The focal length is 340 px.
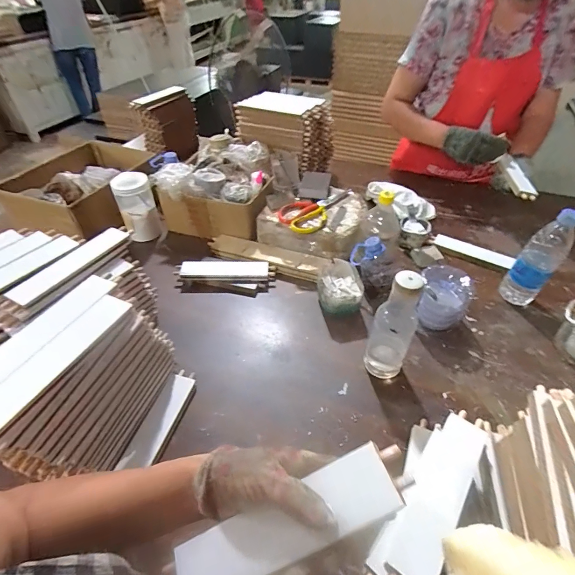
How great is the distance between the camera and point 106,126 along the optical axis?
2.305 m

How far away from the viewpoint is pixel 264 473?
26.8cm

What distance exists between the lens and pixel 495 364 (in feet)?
2.027

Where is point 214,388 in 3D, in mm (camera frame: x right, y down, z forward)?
(-124, 173, 589)

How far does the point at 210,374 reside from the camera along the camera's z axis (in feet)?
1.991

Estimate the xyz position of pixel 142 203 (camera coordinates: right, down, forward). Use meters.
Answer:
(-0.348, -0.202, 0.825)

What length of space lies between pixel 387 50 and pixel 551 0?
839 mm

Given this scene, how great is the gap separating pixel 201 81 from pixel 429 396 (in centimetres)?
207.6

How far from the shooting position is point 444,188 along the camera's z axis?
1101mm

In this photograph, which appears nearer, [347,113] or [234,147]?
[234,147]

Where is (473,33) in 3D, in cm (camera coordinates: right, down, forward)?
(47.3, -64.6, 87.8)

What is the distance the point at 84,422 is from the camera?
41.9 centimetres

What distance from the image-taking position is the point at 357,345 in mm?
647

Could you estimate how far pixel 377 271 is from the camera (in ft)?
2.322

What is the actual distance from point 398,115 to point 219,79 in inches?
38.63

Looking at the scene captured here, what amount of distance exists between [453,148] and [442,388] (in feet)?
2.173

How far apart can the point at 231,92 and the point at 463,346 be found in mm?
1691

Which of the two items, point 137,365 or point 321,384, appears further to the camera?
point 321,384

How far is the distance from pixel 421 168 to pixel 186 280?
2.678ft

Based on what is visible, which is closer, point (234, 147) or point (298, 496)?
point (298, 496)

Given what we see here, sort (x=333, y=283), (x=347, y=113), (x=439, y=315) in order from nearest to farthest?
(x=439, y=315) → (x=333, y=283) → (x=347, y=113)

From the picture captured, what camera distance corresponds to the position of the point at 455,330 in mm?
674

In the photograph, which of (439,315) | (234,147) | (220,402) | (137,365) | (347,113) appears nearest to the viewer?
(137,365)
